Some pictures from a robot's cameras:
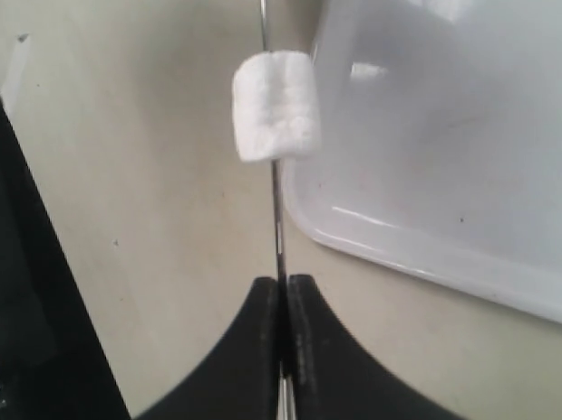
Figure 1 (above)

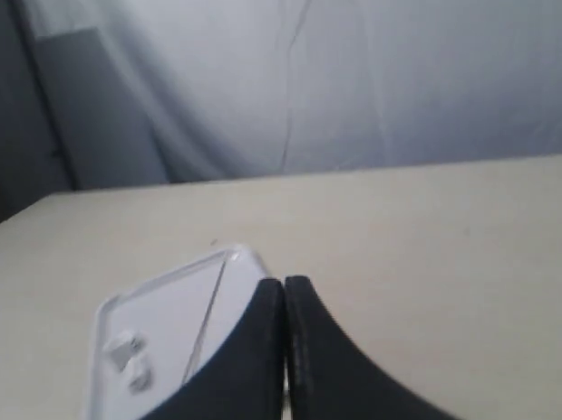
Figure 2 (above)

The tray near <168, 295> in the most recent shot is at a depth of 0.555 metres.
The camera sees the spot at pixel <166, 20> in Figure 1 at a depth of 0.275 metres.
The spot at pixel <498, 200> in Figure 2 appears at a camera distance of 0.548 metres.
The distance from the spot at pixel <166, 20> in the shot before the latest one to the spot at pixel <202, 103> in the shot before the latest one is 0.062 metres.
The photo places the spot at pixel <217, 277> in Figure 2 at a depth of 0.562 metres.
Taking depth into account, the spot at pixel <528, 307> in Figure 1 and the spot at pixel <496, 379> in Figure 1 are 0.035 metres apart.
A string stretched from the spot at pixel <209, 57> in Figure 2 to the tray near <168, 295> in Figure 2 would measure 0.511 metres.
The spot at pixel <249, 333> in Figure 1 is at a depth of 0.088 metres.
